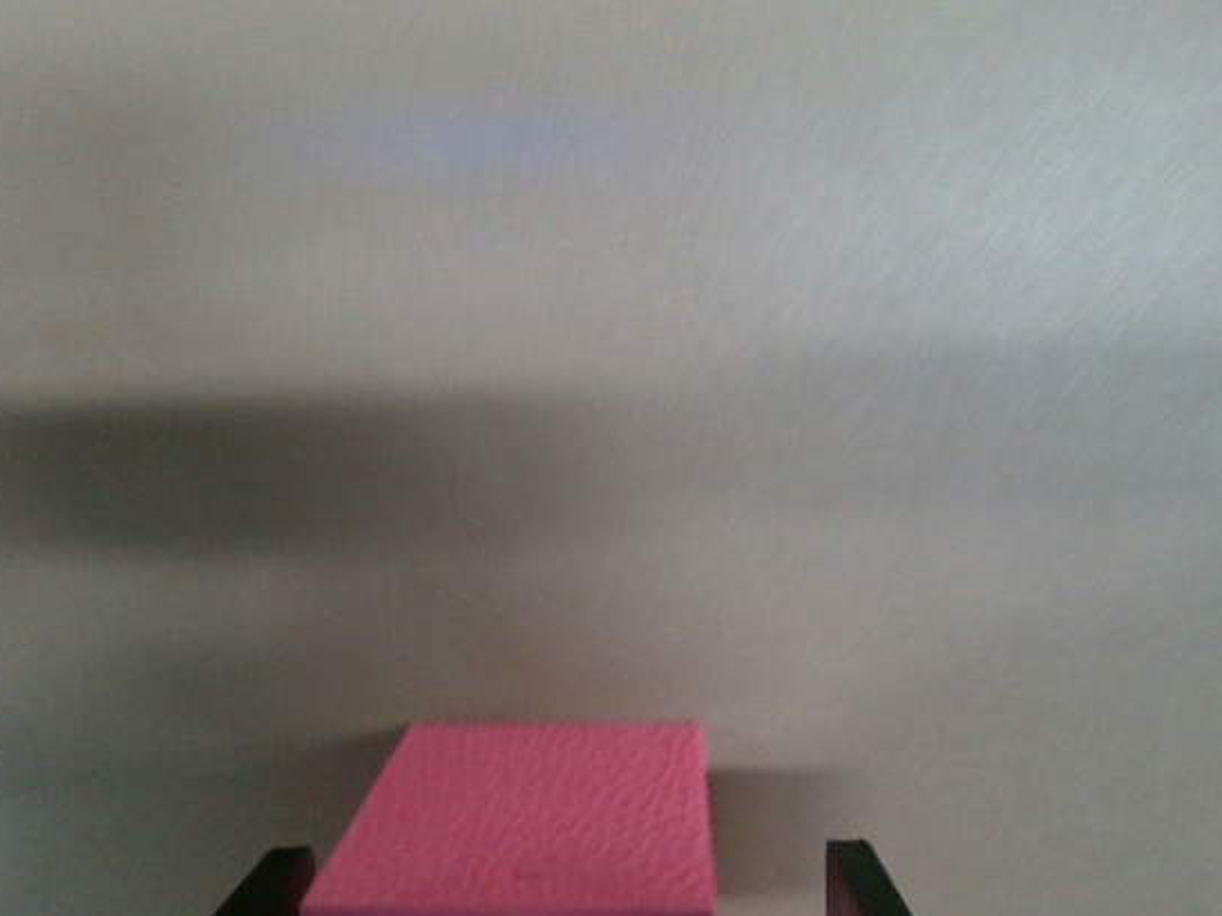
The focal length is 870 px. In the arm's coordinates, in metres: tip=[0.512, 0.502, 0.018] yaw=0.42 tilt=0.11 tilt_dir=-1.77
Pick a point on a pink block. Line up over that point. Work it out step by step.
Pink block: at (506, 914)
Where the gripper would land: (576, 854)
Gap right in the picture ~ -0.004 m
Gap up in the picture ~ 0.018 m (measured in the arm's xy plane; from this camera angle, the point appears below the landing spot)
Picture right, in the arm's axes = (cos(yaw), sin(yaw)) = (cos(0.42), sin(0.42)) = (0.913, 0.408)
Picture up, in the arm's axes = (-sin(yaw), cos(yaw)) = (-0.408, 0.913)
Move = gap right * picture right + gap up * picture up = -0.004 * (0.913, 0.408) + 0.018 * (-0.408, 0.913) = (-0.011, 0.015) m
New position = tip + move = (0.512, 0.502) + (-0.011, 0.015) = (0.501, 0.517) m
Distance to move = sqrt((-0.011)**2 + 0.015**2) = 0.019 m
Lined up already (within 0.02 m)? 0.019 < 0.02, so yes
